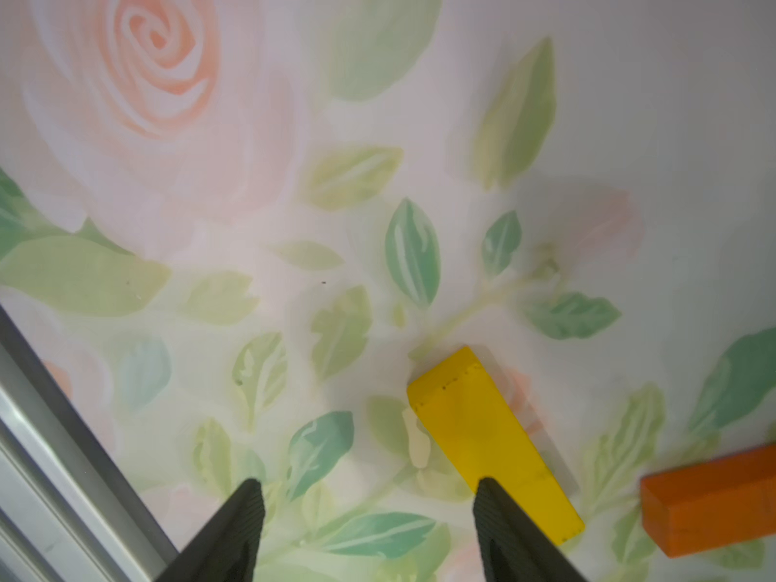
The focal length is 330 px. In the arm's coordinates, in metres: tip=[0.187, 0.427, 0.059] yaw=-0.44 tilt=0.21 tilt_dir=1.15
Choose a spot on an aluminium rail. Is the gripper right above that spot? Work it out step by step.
Aluminium rail: at (13, 402)
Where the gripper would land: (373, 395)
Error right in the picture ≈ -0.147 m
Error up in the picture ≈ 0.000 m
Picture right, in the arm's axes = (cos(yaw), sin(yaw)) = (cos(-0.44), sin(-0.44)) = (0.905, -0.426)
Picture up, in the arm's axes = (-sin(yaw), cos(yaw)) = (0.426, 0.905)
Move = error right * picture right + error up * picture up = -0.147 * (0.905, -0.426) + 0.000 * (0.426, 0.905) = (-0.133, 0.063) m
Target = tip + move = (0.187, 0.427) + (-0.133, 0.063) = (0.054, 0.490) m
Length of the move = sqrt((-0.133)^2 + 0.063^2) = 0.147 m
Lined up (within 0.02 m)? 0.147 >= 0.02, so no
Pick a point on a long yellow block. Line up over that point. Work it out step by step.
Long yellow block: at (482, 433)
Where the gripper would land: (373, 395)
Error right in the picture ≈ 0.044 m
Error up in the picture ≈ -0.008 m
Picture right, in the arm's axes = (cos(yaw), sin(yaw)) = (cos(-0.44), sin(-0.44)) = (0.905, -0.426)
Picture up, in the arm's axes = (-sin(yaw), cos(yaw)) = (0.426, 0.905)
Move = error right * picture right + error up * picture up = 0.044 * (0.905, -0.426) + (-0.008) * (0.426, 0.905) = (0.036, -0.026) m
Target = tip + move = (0.187, 0.427) + (0.036, -0.026) = (0.223, 0.401) m
Length of the move = sqrt(0.036^2 + (-0.026)^2) = 0.044 m
Lined up before moving (within 0.02 m)? 0.044 >= 0.02, so no
